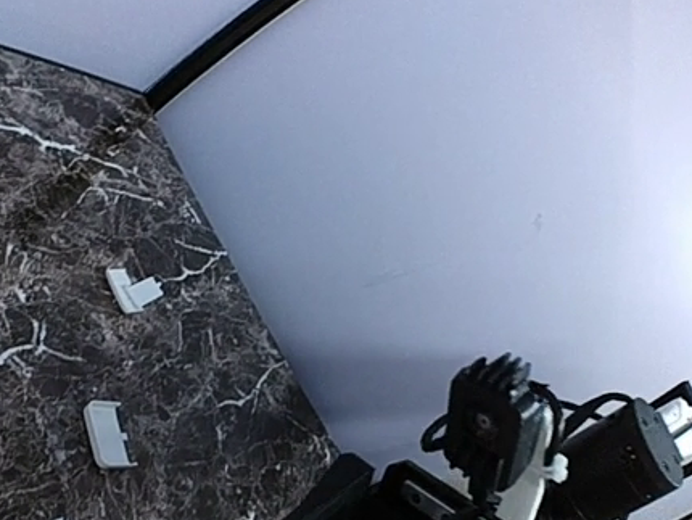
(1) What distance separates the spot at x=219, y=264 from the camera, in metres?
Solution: 0.739 m from the camera.
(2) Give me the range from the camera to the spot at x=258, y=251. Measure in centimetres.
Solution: Roughly 84.2 cm.
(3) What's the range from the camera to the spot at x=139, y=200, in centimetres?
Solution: 64.1 cm.
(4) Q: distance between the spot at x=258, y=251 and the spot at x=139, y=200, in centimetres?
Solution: Around 24.1 cm, point to point.
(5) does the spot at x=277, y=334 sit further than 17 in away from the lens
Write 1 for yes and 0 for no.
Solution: 1
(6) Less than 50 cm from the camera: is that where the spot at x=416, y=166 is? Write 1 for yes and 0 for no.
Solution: 0
